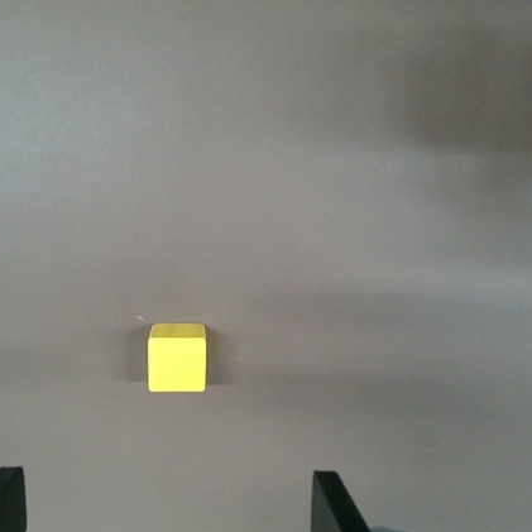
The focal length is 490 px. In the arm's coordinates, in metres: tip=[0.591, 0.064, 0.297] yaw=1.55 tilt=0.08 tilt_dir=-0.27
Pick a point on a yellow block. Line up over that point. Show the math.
Yellow block: at (175, 344)
Where the gripper would land: (196, 307)
Offset right in the picture ≈ -0.018 m
Offset up in the picture ≈ -0.022 m
Picture right, in the arm's axes = (cos(yaw), sin(yaw)) = (cos(1.55), sin(1.55)) = (0.021, 1.000)
Picture up, in the arm's axes = (-sin(yaw), cos(yaw)) = (-1.000, 0.021)
Move = offset right × picture right + offset up × picture up = -0.018 × (0.021, 1.000) + (-0.022) × (-1.000, 0.021) = (0.022, -0.018) m
Goal = tip + move = (0.591, 0.064) + (0.022, -0.018) = (0.613, 0.046) m
Distance to move = √(0.022² + (-0.018)²) = 0.028 m
Lined up already (within 0.02 m)? 0.028 ≥ 0.02, so no
